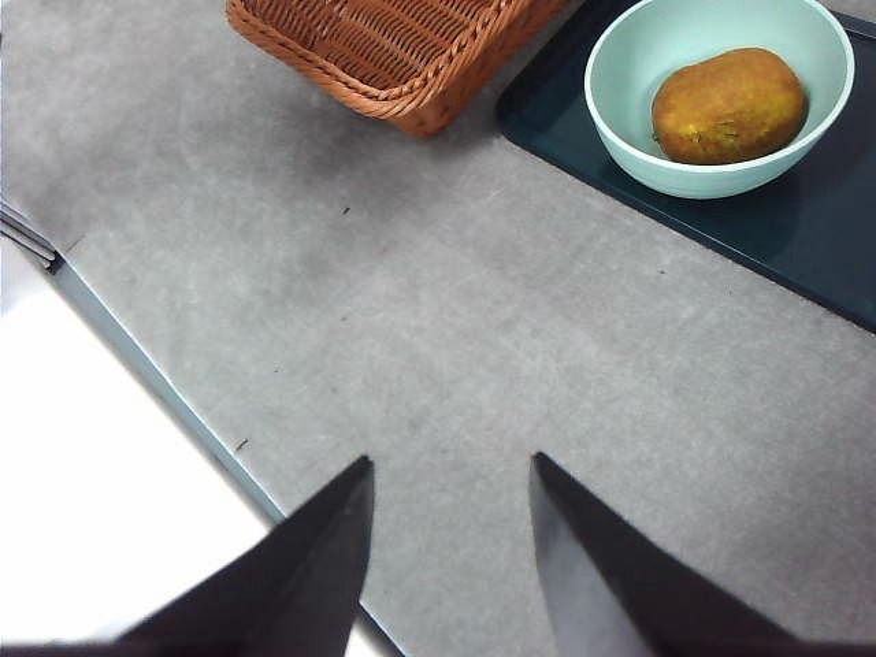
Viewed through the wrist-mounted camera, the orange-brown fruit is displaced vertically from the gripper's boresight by 6.4 centimetres up.
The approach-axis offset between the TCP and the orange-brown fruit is 21.2 centimetres.
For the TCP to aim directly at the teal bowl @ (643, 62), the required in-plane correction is 10.7 centimetres right and 8.5 centimetres up.
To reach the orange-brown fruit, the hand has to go right.
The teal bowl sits 34.3 centimetres from the camera.
